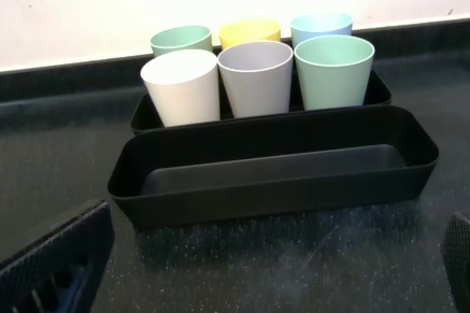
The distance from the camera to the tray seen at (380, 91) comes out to 0.39 meters.
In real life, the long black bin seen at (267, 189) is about 0.28 meters long.
